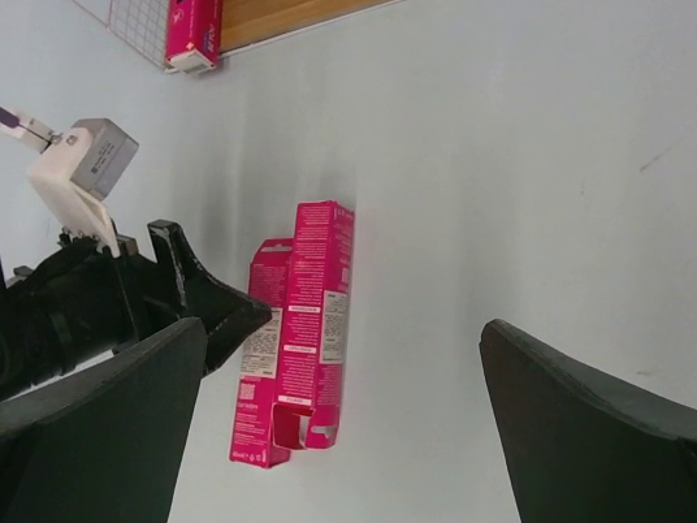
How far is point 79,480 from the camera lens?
0.08m

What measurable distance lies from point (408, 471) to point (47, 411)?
328 millimetres

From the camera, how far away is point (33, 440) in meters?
0.07

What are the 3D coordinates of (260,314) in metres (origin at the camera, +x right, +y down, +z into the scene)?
(-0.064, 0.038, 0.369)

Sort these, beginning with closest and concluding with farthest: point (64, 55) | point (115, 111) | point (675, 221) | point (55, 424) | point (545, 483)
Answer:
point (55, 424), point (545, 483), point (675, 221), point (115, 111), point (64, 55)

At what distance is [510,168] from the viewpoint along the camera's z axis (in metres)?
0.38

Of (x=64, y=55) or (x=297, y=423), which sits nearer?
(x=297, y=423)

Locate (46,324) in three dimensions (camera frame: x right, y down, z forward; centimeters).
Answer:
(-16.0, 3.3, 26.5)

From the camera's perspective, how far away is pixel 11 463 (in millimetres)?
64

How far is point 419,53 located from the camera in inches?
16.75

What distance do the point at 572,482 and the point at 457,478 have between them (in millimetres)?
286

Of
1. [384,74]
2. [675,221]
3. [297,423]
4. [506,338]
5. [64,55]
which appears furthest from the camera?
[64,55]

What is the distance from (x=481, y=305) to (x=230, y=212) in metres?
0.25

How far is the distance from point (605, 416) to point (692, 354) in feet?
0.94

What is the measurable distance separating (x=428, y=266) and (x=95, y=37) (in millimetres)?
509

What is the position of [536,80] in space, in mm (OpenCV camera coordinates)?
(140, -135, 381)

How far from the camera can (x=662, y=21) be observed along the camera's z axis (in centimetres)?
35.2

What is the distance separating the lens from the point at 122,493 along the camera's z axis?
0.312 feet

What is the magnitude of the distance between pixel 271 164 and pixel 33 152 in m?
0.36

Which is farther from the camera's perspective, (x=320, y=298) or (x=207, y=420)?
(x=207, y=420)

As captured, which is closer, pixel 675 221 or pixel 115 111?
pixel 675 221

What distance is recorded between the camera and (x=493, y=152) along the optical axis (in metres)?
0.38

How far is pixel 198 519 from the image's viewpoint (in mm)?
430
